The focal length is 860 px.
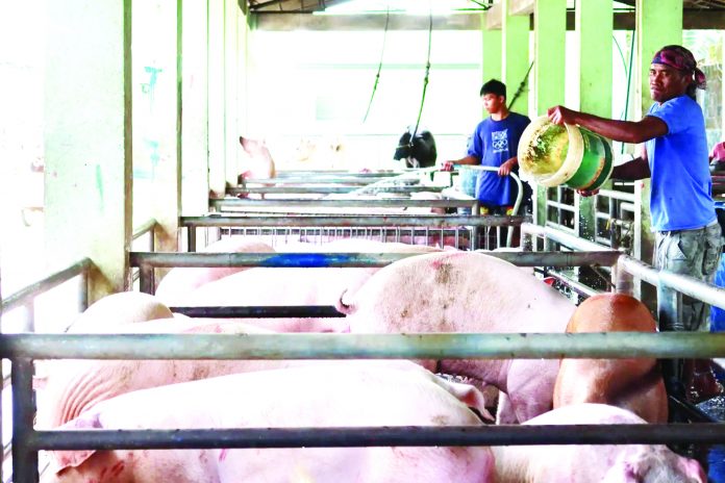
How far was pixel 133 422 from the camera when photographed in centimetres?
195

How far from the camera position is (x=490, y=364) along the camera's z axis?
3250 mm

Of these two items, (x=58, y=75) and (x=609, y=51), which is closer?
(x=58, y=75)

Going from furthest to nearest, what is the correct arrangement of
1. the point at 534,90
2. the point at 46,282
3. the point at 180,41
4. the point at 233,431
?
the point at 534,90 > the point at 180,41 > the point at 46,282 > the point at 233,431

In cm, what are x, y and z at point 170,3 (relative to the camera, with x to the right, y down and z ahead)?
(-122, -150, 546)

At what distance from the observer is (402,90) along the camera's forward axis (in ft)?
65.9

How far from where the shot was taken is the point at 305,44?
62.6ft

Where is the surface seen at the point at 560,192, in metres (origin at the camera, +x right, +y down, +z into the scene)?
(1.56, -0.39, 6.81)

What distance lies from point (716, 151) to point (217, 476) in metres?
8.64

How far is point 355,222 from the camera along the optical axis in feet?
15.3

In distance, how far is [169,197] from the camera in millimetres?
5371

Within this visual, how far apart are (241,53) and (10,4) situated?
2.96 metres

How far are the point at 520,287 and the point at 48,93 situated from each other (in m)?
2.13

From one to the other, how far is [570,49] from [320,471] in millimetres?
17972

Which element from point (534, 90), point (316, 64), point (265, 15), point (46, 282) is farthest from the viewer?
point (316, 64)

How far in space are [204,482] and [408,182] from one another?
10038 mm

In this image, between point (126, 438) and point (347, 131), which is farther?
point (347, 131)

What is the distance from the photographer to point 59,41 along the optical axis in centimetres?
368

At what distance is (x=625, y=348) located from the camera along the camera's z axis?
1.68m

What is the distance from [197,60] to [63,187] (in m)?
3.41

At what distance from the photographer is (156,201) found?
209 inches

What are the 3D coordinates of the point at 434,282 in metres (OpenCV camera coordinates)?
(0.27, 0.16, 3.28)
